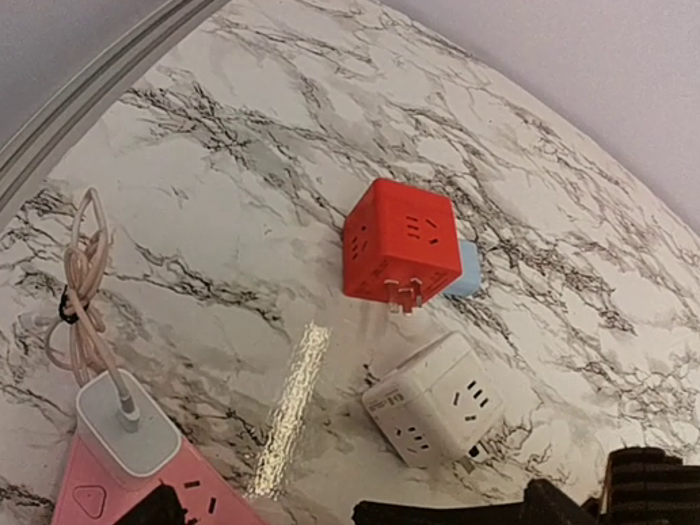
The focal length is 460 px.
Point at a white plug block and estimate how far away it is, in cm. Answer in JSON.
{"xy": [438, 403], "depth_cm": 23.3}
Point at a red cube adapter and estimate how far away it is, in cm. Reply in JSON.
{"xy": [402, 257], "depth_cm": 26.6}
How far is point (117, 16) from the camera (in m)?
0.37
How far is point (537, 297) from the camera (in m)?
0.39
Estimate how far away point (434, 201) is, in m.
0.30
